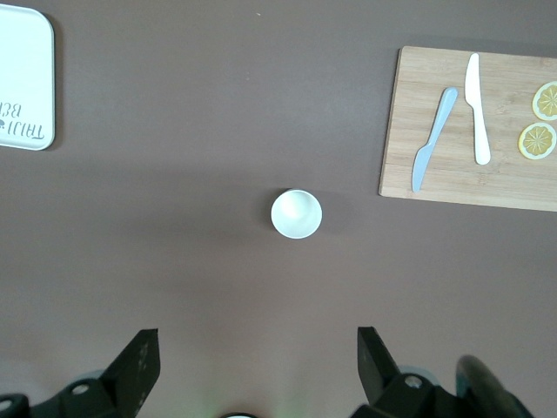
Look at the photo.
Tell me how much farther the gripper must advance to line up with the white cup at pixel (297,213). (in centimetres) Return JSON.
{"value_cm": 40.9}
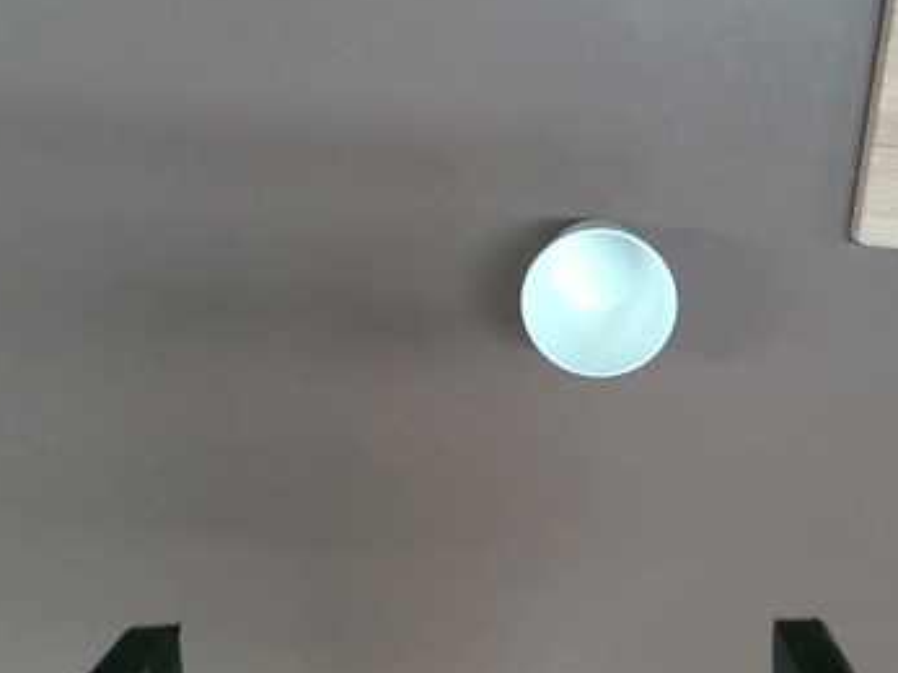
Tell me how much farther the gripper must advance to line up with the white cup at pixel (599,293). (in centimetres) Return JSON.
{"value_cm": 39.4}
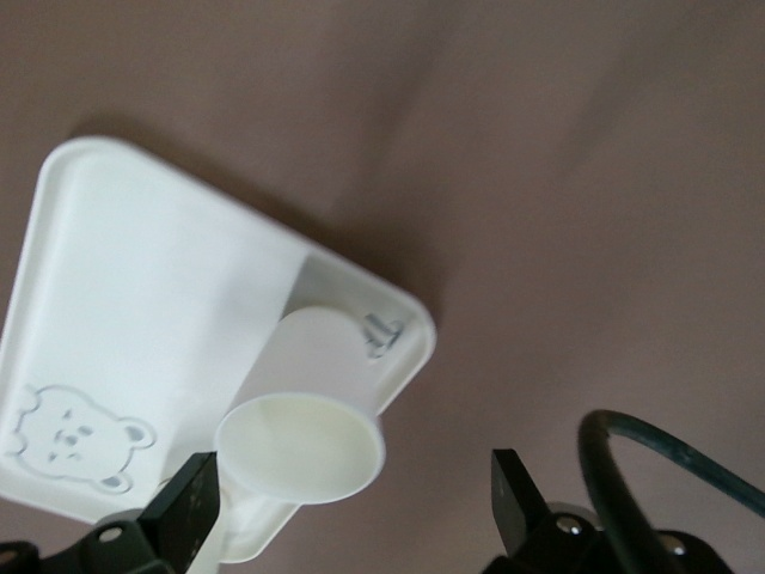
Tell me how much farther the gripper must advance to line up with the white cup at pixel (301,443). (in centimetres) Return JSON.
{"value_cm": 5.4}
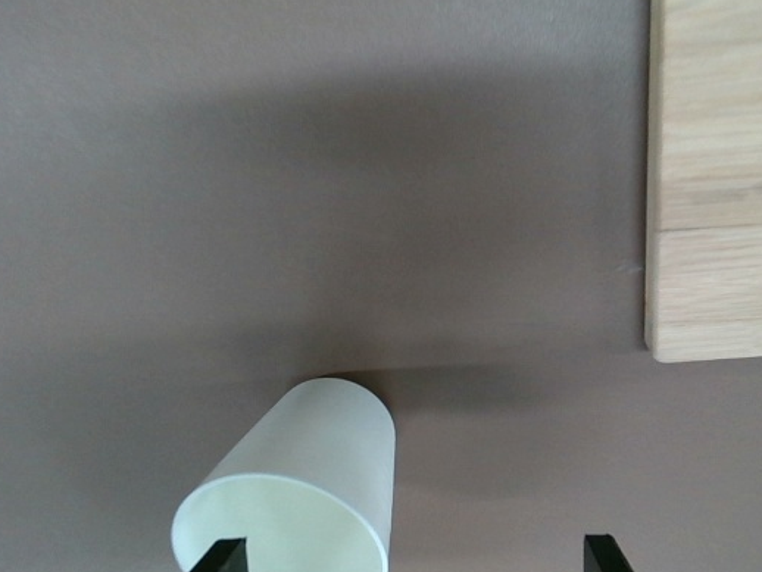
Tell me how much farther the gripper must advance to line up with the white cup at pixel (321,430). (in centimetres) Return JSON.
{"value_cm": 5.2}
